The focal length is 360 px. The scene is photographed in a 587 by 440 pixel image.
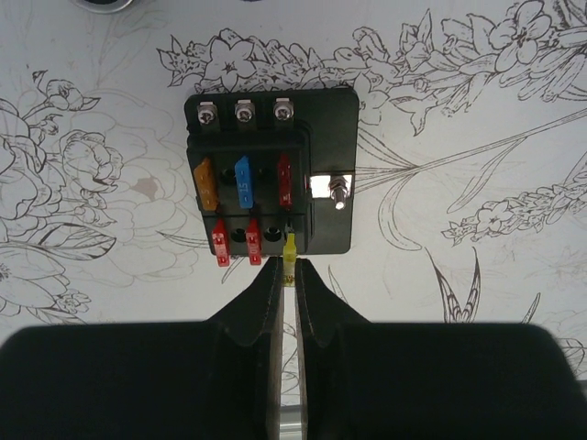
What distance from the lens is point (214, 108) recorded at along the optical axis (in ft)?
0.467

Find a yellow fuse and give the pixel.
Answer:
(291, 250)

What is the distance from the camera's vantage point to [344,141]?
0.496ft

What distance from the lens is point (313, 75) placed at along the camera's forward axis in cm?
14.1

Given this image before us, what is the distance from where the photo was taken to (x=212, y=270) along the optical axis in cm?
20.7

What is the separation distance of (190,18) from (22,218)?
13.9 centimetres

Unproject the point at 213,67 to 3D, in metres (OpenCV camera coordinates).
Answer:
(-0.031, -0.060, 0.139)

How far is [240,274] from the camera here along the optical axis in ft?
0.685

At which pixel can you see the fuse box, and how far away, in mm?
(271,169), 140 mm

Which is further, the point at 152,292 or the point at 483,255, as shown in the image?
the point at 152,292

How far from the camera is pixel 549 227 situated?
18.5 centimetres

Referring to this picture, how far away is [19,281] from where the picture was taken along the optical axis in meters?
0.215

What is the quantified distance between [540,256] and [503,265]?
1.9 centimetres

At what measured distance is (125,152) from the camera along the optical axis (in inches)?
6.38

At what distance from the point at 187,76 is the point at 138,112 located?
28 mm

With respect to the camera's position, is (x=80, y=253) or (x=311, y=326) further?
(x=80, y=253)

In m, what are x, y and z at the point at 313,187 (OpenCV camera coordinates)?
(0.009, -0.015, 0.164)

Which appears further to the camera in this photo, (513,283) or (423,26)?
(513,283)

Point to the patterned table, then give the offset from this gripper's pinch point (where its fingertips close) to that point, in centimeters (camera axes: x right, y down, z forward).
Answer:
[477,303], offset (12.0, 3.3, 7.2)

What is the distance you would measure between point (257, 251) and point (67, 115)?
0.328 ft
